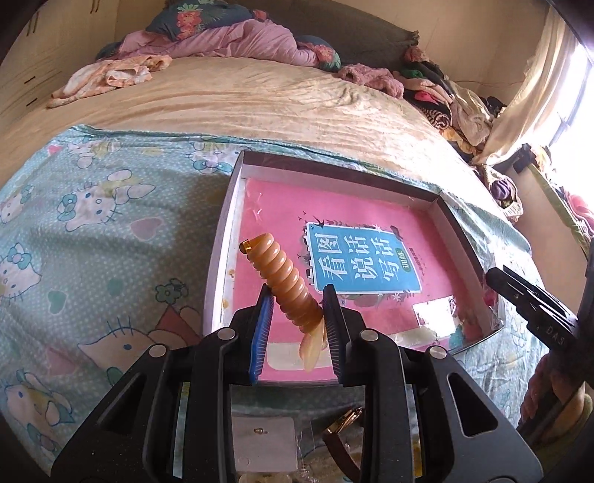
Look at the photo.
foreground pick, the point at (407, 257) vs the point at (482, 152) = point at (407, 257)
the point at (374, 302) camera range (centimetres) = 19
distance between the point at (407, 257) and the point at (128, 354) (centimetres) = 29
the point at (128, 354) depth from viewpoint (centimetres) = 12
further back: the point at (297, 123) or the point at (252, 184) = point at (297, 123)
